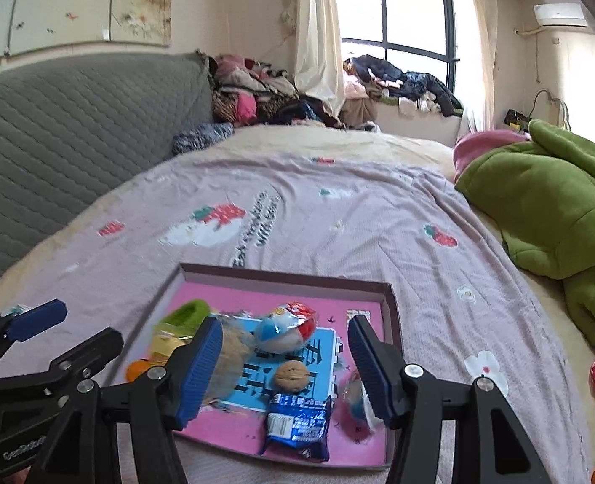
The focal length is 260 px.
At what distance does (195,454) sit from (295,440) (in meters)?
0.098

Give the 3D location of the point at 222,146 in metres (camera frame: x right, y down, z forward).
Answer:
(-0.338, -0.438, 1.094)

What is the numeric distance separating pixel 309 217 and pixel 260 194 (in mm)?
153

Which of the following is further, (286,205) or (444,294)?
(286,205)

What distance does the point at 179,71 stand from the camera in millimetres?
1119

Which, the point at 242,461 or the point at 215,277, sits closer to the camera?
the point at 242,461

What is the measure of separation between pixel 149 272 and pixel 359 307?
12.95 inches

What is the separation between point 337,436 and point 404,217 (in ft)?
1.411

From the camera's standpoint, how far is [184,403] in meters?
0.062

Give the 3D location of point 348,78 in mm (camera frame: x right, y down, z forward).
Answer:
(509, -1606, 2145)

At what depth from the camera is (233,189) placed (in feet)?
2.053

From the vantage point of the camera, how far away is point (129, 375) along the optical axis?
0.658 feet

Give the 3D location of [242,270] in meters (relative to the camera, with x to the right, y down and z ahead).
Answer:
(-0.075, 0.038, 0.345)

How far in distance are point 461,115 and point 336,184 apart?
255.7 cm

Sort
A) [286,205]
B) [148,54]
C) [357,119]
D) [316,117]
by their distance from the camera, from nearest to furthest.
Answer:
[286,205] → [148,54] → [316,117] → [357,119]

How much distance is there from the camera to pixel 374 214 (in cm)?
51.4

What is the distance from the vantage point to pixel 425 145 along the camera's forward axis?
1.202 metres

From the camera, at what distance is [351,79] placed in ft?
7.112

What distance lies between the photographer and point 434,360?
0.820 ft

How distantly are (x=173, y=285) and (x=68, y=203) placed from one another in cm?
61.2

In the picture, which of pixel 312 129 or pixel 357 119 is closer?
pixel 312 129

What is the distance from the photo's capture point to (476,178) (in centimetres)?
54.0

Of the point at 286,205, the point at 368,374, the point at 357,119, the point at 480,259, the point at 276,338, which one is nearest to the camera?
the point at 368,374
